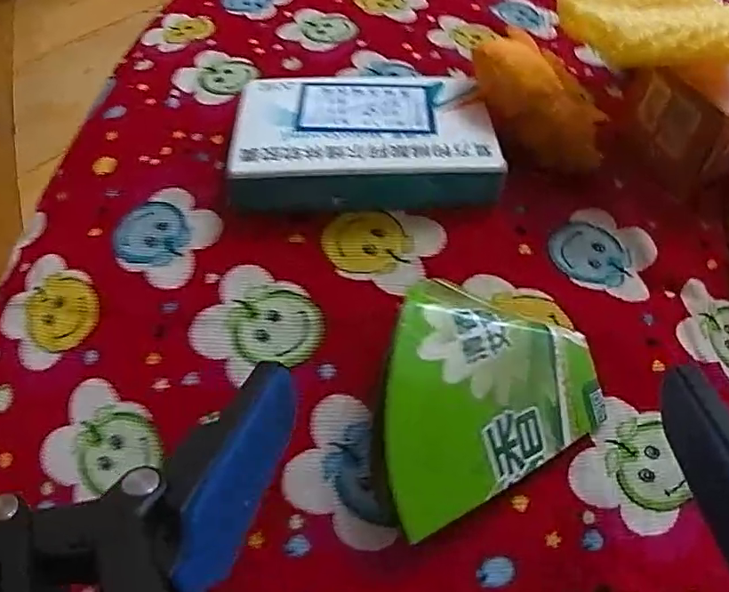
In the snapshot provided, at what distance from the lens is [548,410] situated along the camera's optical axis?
0.13 metres

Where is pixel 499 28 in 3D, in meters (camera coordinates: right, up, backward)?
(0.065, 0.135, -0.247)

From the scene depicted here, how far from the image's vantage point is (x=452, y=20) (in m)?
0.25

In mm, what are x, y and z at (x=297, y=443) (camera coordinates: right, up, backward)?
(-19, -39, -141)

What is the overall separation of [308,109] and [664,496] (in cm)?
16.4

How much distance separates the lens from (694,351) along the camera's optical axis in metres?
0.15

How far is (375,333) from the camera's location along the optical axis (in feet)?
0.52

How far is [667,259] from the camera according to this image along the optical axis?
0.17 meters

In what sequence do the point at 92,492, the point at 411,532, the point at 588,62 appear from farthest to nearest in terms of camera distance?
the point at 588,62
the point at 92,492
the point at 411,532

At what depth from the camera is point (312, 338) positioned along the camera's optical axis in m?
0.16

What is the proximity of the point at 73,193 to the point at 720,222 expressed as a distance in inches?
9.78

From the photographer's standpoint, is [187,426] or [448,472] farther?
[187,426]

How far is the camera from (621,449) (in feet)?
0.44

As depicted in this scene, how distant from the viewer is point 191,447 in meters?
0.09

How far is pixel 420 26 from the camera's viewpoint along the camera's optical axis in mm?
247

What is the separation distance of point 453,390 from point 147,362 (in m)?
0.09

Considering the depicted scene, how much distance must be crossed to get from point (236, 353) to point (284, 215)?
0.169ft

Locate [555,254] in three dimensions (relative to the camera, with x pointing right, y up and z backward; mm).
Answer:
(62, 13, -170)

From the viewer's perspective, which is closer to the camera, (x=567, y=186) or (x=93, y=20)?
(x=567, y=186)

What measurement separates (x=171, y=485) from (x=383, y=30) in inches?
9.10

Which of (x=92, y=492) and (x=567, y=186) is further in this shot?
(x=567, y=186)

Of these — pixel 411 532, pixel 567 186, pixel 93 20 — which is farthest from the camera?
pixel 93 20

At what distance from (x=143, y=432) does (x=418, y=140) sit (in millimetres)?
124
